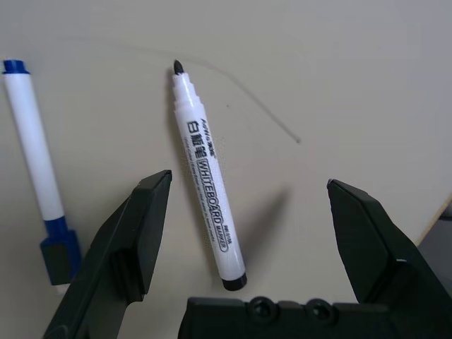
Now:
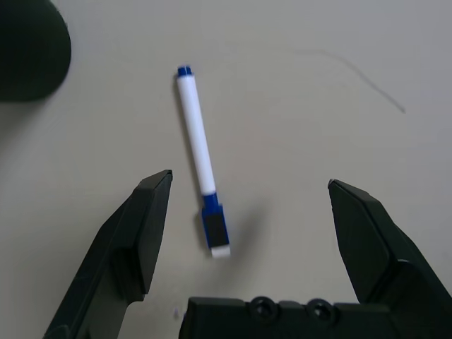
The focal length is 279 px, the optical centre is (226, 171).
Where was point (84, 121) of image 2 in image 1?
out of view
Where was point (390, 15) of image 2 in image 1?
[272, 39]
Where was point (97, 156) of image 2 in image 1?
out of view
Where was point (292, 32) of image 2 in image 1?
[150, 48]
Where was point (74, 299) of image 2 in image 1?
on the gripper
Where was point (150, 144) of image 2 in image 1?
out of view
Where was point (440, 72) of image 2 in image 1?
[329, 109]
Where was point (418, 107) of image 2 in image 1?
[303, 147]
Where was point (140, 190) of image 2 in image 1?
on the gripper
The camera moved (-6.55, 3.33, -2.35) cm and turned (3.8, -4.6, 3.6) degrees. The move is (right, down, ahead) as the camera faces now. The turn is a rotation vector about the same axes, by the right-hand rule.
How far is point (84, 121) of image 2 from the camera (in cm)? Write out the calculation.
In image 1: out of view, so can't triangulate
Estimated depth ~ 15.9 cm
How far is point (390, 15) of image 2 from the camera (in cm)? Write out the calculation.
In image 1: (272, 39)
Lens distortion: small
With the camera's turn undone = (272, 39) rotated by (-3.8, 4.6, -3.6) degrees = (286, 56)
Disparity in x = 286 - 390 = -104 px
Pixels from centre = 286 - 226 = 60 px
Depth = (focal length * move right - pixels from centre * move ahead) / disparity = (279 * (-6.55) - 60 * (-2.35)) / (-104) = (-1827.45 - (-141)) / (-104) = -1686.45 / (-104) = 16.2 cm
